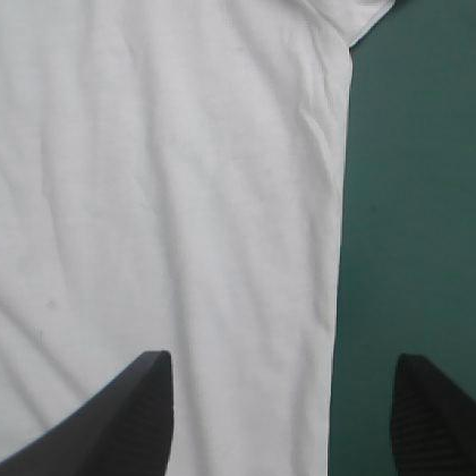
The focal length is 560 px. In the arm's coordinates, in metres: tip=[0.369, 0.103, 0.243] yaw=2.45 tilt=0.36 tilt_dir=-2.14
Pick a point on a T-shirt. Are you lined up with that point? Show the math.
T-shirt: pixel (132, 159)
Where the gripper would land: (293, 307)
Gap right in the image ≈ -0.081 m
Gap up in the image ≈ 0.073 m
Image right, in the arm's axes = (cos(yaw), sin(yaw)) = (cos(2.45), sin(2.45)) = (-0.770, 0.638)
Image up, in the arm's axes = (-sin(yaw), cos(yaw)) = (-0.638, -0.770)
Move = gap right × image right + gap up × image up = -0.081 × (-0.770, 0.638) + 0.073 × (-0.638, -0.770) = (0.016, -0.108) m
Target = tip + move = (0.369, 0.103) + (0.016, -0.108) = (0.385, -0.005) m
Distance to move = √(0.016² + (-0.108)²) = 0.109 m
Lined up (within 0.02 m)? 0.109 ≥ 0.02, so no
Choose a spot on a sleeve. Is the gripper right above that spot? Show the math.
Sleeve: pixel (353, 17)
Where the gripper would land: (293, 307)
Gap right in the image ≈ 0.027 m
Gap up in the image ≈ 0.144 m
Image right, in the arm's axes = (cos(yaw), sin(yaw)) = (cos(2.45), sin(2.45)) = (-0.770, 0.638)
Image up, in the arm's axes = (-sin(yaw), cos(yaw)) = (-0.638, -0.770)
Move = gap right × image right + gap up × image up = 0.027 × (-0.770, 0.638) + 0.144 × (-0.638, -0.770) = (-0.113, -0.094) m
Target = tip + move = (0.369, 0.103) + (-0.113, -0.094) = (0.256, 0.009) m
Distance to move = √((-0.113)² + (-0.094)²) = 0.147 m
Lined up (within 0.02 m)? 0.147 ≥ 0.02, so no
